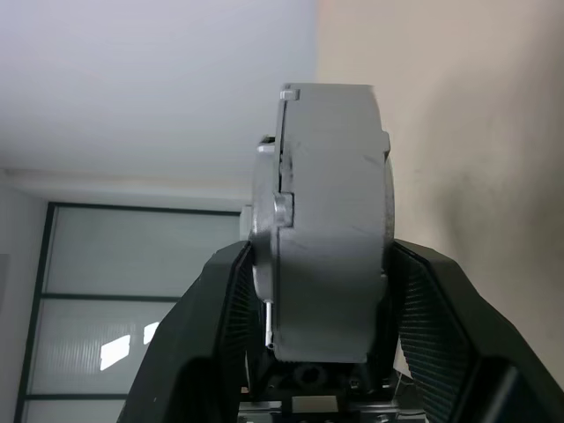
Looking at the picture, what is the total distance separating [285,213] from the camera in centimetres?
7.9

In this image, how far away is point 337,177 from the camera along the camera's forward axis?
0.08m

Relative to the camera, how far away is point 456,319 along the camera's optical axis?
0.208 feet

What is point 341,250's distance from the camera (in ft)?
0.27

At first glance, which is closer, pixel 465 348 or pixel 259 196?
pixel 465 348

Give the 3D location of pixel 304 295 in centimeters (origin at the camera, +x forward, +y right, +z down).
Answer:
(8.3, 0.6, 2.0)

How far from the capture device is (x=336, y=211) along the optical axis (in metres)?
0.08

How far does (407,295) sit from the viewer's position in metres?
0.08

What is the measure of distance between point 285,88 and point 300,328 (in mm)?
67

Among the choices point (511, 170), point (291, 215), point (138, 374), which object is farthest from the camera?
point (511, 170)

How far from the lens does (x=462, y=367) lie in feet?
0.20

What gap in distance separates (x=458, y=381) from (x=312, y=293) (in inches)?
1.34

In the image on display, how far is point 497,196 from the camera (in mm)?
151

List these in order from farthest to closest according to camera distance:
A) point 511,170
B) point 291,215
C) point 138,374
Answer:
1. point 511,170
2. point 291,215
3. point 138,374

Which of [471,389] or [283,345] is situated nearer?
[471,389]

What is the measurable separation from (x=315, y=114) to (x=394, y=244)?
0.04 m

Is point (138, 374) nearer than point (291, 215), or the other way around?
point (138, 374)

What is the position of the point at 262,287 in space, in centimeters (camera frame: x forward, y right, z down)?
(8.8, -0.4, 1.9)

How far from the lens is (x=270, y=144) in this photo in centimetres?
9.3

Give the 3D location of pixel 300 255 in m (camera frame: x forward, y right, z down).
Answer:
(0.081, 0.005, 0.010)

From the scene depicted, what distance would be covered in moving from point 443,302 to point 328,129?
0.161ft

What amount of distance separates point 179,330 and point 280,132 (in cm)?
5.2
